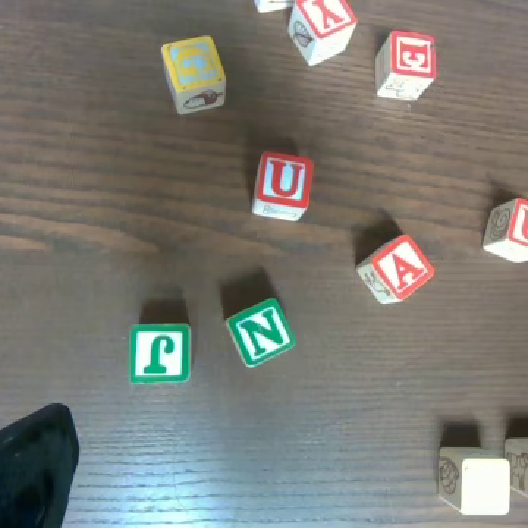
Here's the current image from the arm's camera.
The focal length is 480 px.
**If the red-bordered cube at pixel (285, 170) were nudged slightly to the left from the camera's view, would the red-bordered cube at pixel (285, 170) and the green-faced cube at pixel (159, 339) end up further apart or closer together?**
Closer together.

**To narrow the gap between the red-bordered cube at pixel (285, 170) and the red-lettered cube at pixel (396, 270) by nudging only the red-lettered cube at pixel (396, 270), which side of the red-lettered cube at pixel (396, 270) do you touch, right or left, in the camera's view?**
Right.

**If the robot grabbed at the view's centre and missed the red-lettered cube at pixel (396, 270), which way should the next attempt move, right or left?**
Right.

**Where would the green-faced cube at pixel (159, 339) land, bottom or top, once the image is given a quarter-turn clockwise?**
Top.

